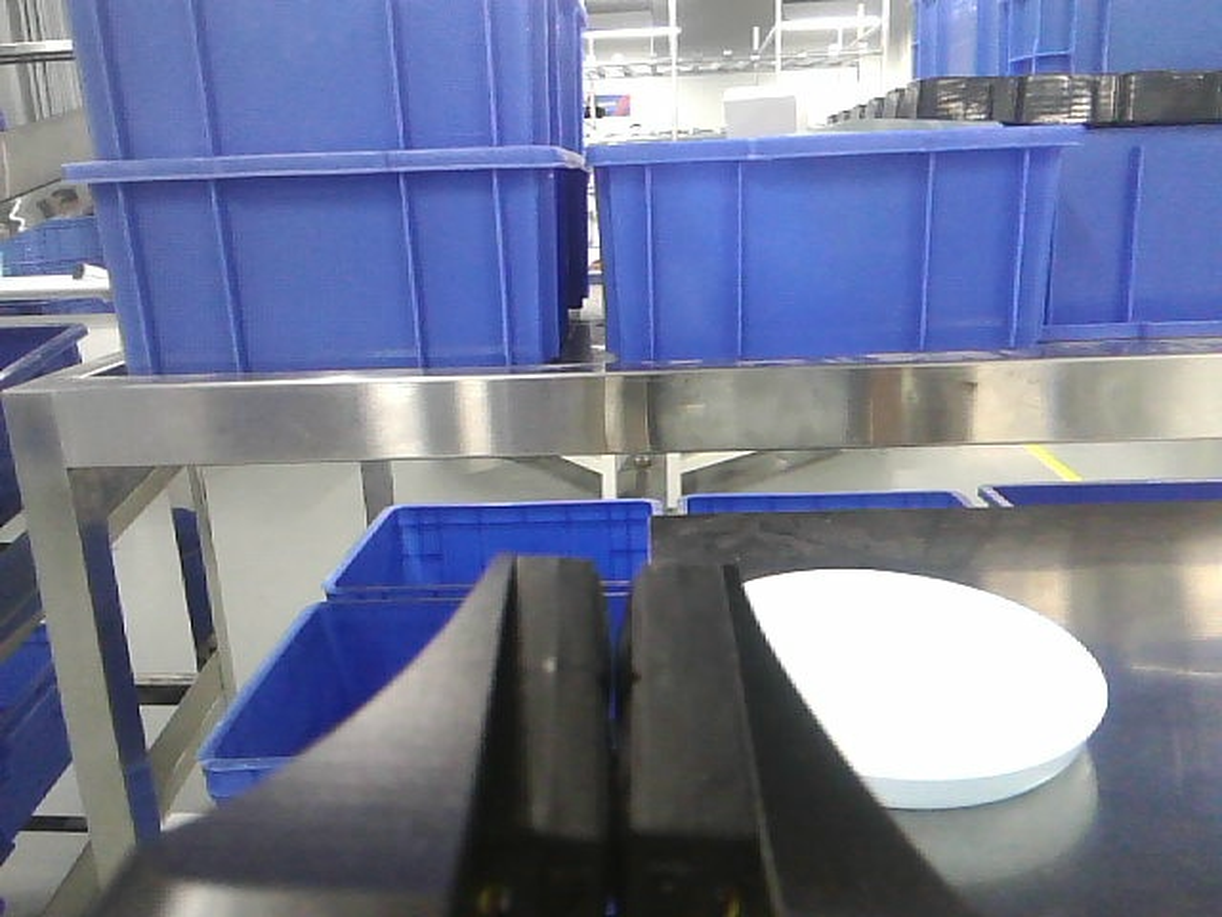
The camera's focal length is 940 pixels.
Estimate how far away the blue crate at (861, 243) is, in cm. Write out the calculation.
Actual span ≈ 31.9 cm
Endpoints: (605, 256), (1049, 235)
Apparent span = √((1049 - 605)² + (256 - 235)²) = 444 px
Distance = focal length · actual span / apparent span = 940 · 31.9 / 444 = 67.5 cm
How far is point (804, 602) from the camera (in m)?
0.510
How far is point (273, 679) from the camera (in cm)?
99.1
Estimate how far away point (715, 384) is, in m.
0.646
